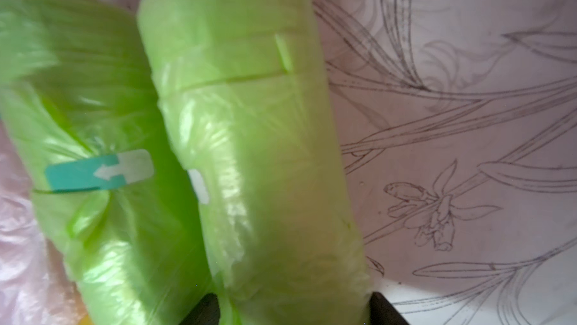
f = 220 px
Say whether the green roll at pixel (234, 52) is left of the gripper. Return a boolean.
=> True
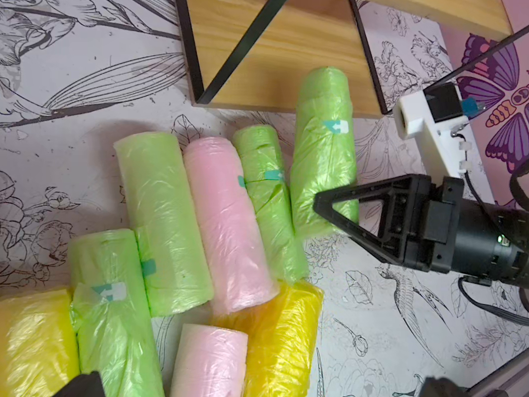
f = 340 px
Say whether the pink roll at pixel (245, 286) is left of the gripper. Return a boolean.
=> True
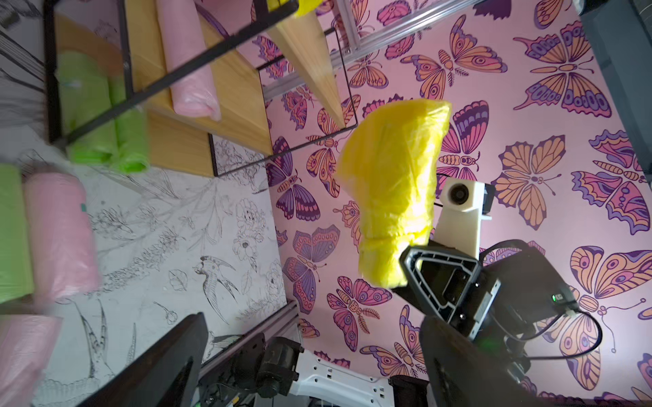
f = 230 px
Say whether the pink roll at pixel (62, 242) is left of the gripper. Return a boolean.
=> True
